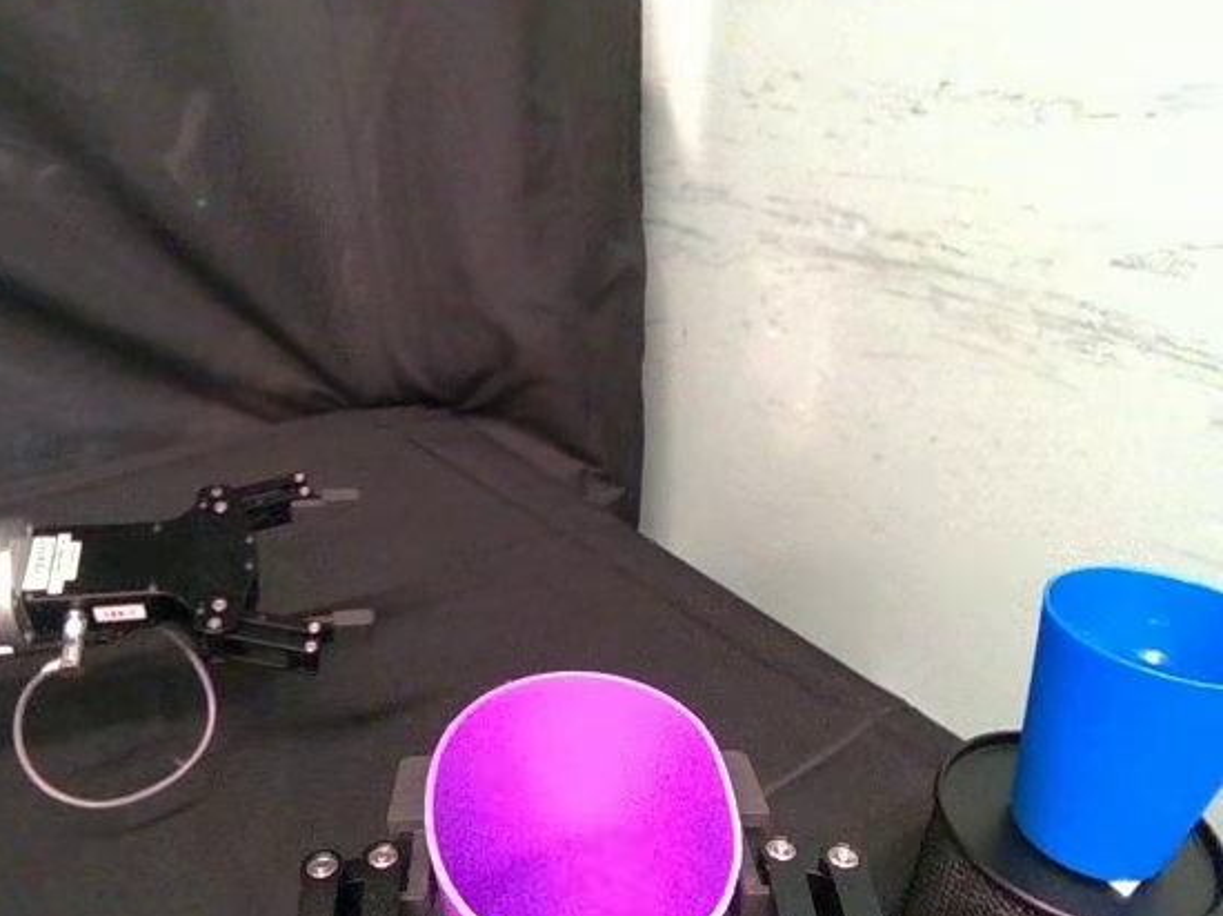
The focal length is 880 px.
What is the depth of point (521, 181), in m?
0.779
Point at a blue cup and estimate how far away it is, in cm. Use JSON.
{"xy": [1124, 730], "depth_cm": 24.0}
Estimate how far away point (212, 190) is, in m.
0.723
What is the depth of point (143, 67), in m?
0.661
